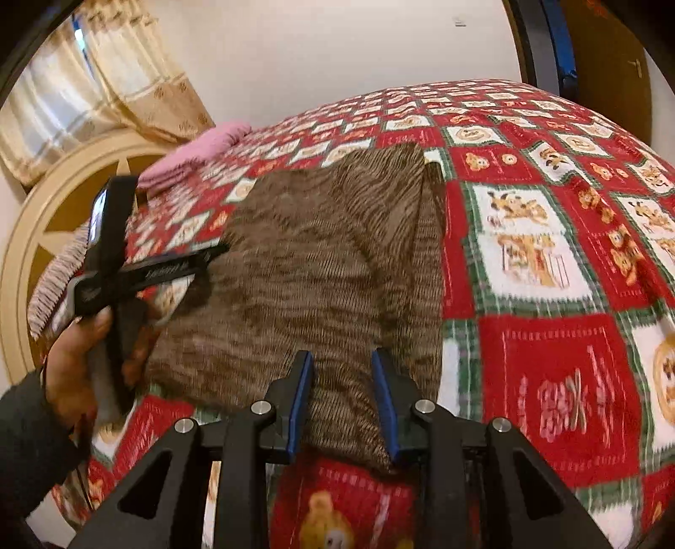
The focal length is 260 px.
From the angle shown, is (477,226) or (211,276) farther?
(211,276)

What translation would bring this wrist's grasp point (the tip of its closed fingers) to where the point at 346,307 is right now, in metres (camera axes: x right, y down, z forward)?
(0.003, -0.027, 0.007)

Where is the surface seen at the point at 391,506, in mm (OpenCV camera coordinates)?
(20, 84, 74)

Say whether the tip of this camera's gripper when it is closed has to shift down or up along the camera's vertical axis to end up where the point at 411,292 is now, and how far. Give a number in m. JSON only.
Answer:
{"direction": "up", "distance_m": 0.035}

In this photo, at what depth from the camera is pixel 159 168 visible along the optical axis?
898 millimetres

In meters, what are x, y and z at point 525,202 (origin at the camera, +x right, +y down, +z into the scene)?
(0.155, -0.073, 0.166)

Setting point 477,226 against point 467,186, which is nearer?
point 477,226

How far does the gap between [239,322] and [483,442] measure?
147mm

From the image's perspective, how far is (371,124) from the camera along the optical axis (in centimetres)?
43.5

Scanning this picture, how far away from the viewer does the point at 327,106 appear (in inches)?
37.23

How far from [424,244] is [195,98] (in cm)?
205.0

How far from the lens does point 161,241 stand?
0.426m

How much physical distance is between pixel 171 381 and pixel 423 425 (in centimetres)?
16.1

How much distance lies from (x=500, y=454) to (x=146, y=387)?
241 millimetres

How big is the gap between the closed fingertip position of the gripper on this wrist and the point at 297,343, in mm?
25

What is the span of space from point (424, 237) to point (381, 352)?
8.7 cm

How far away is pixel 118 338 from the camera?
156mm

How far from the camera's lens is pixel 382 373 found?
0.094m

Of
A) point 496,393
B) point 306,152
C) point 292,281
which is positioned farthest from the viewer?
point 306,152

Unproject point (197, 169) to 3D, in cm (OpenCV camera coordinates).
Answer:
(-59.0, -49.8, 87.2)

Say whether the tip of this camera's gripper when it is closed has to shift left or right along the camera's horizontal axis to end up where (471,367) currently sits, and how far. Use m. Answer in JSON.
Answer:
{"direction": "right", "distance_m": 0.059}

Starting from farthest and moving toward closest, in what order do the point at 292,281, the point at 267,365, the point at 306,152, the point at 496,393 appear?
the point at 306,152, the point at 292,281, the point at 267,365, the point at 496,393

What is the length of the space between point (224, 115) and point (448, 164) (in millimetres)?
2023

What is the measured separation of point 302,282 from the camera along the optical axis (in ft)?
0.511

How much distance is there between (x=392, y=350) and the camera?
0.386 feet

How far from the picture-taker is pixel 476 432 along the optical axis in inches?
2.55

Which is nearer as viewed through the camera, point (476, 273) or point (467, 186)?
point (476, 273)
